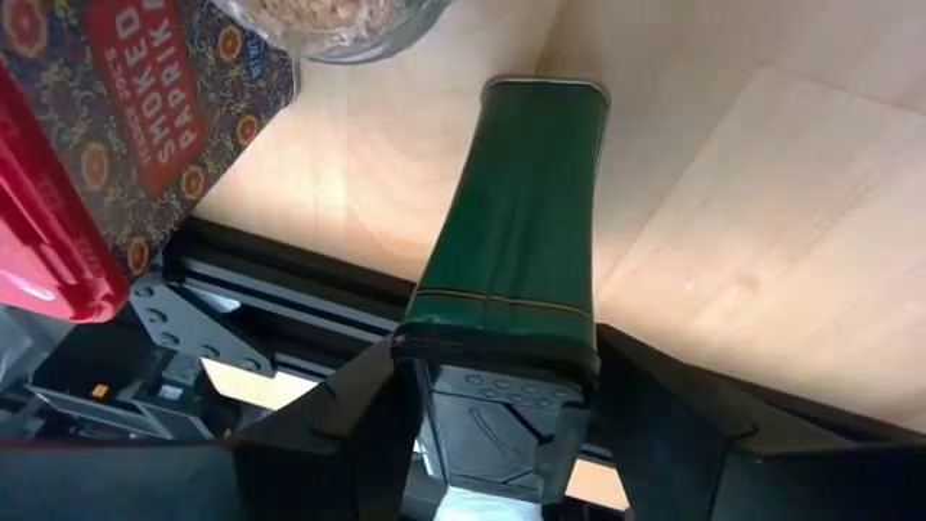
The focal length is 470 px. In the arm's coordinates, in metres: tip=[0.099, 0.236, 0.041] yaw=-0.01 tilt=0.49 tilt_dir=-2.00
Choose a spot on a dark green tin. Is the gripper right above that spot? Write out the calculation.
Dark green tin: at (514, 217)
Where the gripper would land: (510, 346)
Gap right in the image ≈ -0.002 m
Gap up in the image ≈ 0.034 m
Image right, in the arm's axes = (cos(yaw), sin(yaw)) = (cos(-0.01), sin(-0.01)) = (1.000, -0.010)
Image up, in the arm's axes = (-sin(yaw), cos(yaw)) = (0.010, 1.000)
Move = gap right * image right + gap up * image up = -0.002 * (1.000, -0.010) + 0.034 * (0.010, 1.000) = (-0.002, 0.034) m
New position = tip + move = (0.099, 0.236) + (-0.002, 0.034) = (0.097, 0.270) m
Distance to move = sqrt((-0.002)^2 + 0.034^2) = 0.034 m
Lined up (within 0.02 m)? 0.034 >= 0.02, so no
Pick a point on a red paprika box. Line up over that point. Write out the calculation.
Red paprika box: at (102, 132)
Where the gripper would land: (510, 346)
Gap right in the image ≈ -0.061 m
Gap up in the image ≈ 0.057 m
Image right, in the arm's axes = (cos(yaw), sin(yaw)) = (cos(-0.01), sin(-0.01)) = (1.000, -0.010)
Image up, in the arm's axes = (-sin(yaw), cos(yaw)) = (0.010, 1.000)
Move = gap right * image right + gap up * image up = -0.061 * (1.000, -0.010) + 0.057 * (0.010, 1.000) = (-0.060, 0.058) m
New position = tip + move = (0.099, 0.236) + (-0.060, 0.058) = (0.039, 0.294) m
Distance to move = sqrt((-0.060)^2 + 0.058^2) = 0.083 m
Already lined up (within 0.02 m)? 0.083 >= 0.02, so no
